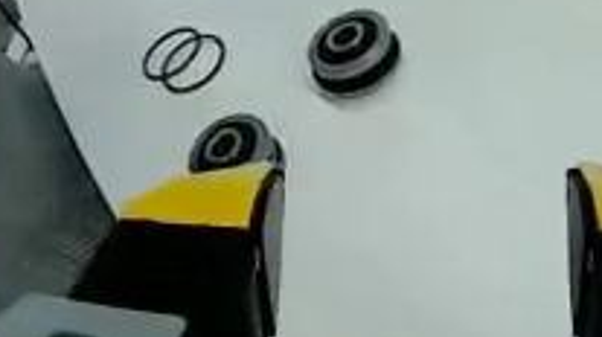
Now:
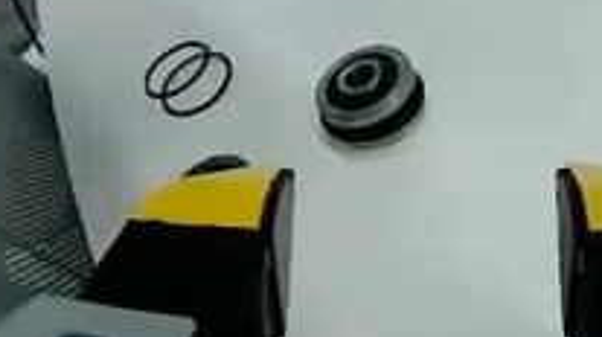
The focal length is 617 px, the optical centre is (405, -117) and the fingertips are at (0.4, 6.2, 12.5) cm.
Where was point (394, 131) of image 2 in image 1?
[376, 80]
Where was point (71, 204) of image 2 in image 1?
[87, 180]
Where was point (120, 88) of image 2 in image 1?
[119, 75]
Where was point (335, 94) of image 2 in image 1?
[325, 51]
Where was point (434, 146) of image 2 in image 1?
[415, 95]
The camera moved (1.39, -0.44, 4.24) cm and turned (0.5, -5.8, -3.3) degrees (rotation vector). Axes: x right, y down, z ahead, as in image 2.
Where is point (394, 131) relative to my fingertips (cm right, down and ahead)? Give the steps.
Same point in image 1: (376, 80)
Lens distortion: too large to triangulate
Depth ≈ 22.4 cm
Right of the camera ≈ -0.4 cm
Down from the camera ≈ 9.6 cm
From the fingertips = (right, down, depth) − fingertips = (-0.4, 9.6, 22.4) − (0.4, 6.2, 12.5) = (-0.8, 3.4, 9.9) cm
Would closing now pinch that exact spot? no
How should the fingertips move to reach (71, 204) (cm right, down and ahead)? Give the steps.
Same point in image 1: (87, 180)
Lens distortion: large, but it mostly cancels out here
Corrected for the turn = (87, 180) rotated by (-0.5, 5.8, 3.3) degrees = (146, 156)
Shift in x = 146 − 71 = 75 px
Pixels from centre = 146 − 405 = -259 px
Depth = (focal length × move right − pixels from centre × move ahead) / shift = (617 × 1.39 − (-259) × 4.24) / 75 = (857.63 − (-1098.16)) / 75 = 1955.79 / 75 = 26.1 cm
Right of the camera ≈ -17.8 cm
Down from the camera ≈ 17.2 cm
From the fingertips = (right, down, depth) − fingertips = (-17.8, 17.2, 26.1) − (0.4, 6.2, 12.5) = (-18.2, 11.0, 13.6) cm
Would closing now pinch that exact spot? no
